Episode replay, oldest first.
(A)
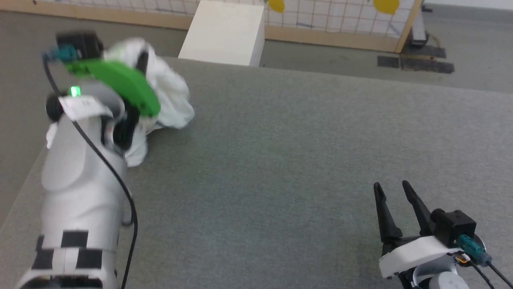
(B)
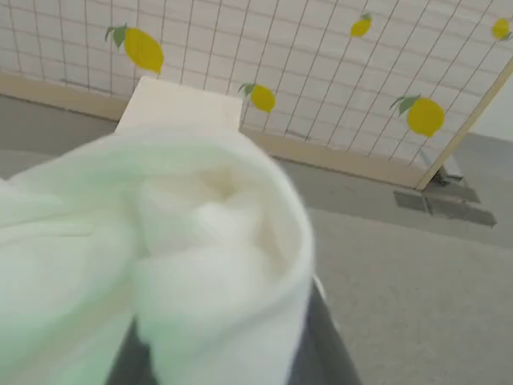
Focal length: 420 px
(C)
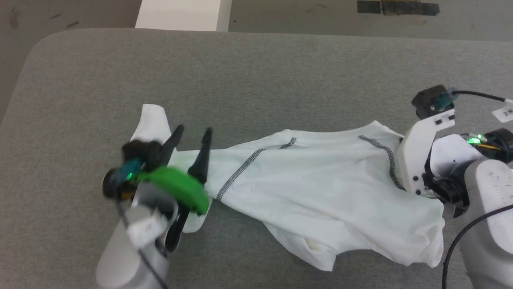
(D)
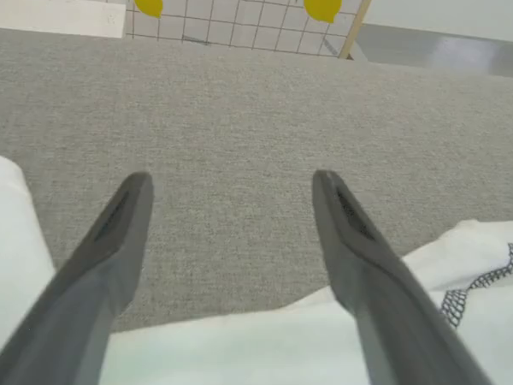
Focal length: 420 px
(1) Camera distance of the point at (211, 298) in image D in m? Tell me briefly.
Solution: Looks like 0.170 meters.
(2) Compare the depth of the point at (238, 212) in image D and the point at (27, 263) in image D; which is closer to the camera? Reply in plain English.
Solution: The point at (27, 263) in image D, by the look of it.
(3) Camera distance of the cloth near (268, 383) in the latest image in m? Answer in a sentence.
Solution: Its depth is about 0.146 meters.
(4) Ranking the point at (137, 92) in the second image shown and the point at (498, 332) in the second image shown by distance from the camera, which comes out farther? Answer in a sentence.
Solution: My answer is the point at (137, 92) in the second image shown.
